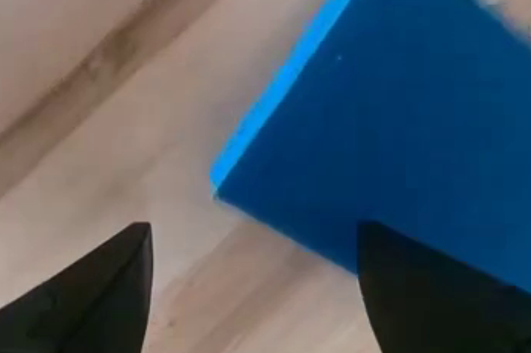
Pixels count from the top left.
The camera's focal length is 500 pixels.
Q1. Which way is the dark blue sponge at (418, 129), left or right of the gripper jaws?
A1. right

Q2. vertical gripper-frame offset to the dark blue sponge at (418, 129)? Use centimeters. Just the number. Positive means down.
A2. -2.7

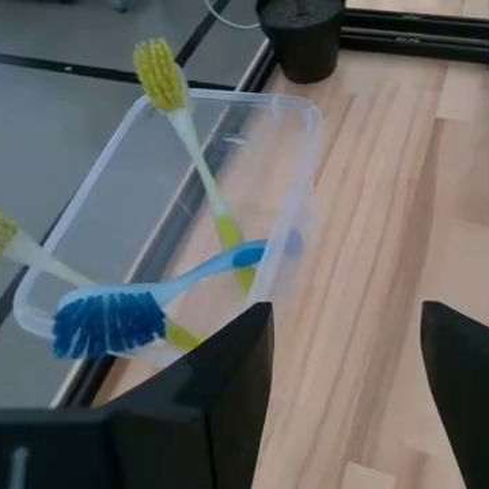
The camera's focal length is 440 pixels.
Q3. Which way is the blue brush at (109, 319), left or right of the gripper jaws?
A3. left

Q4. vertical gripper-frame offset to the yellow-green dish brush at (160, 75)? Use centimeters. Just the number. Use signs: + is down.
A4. -6.7

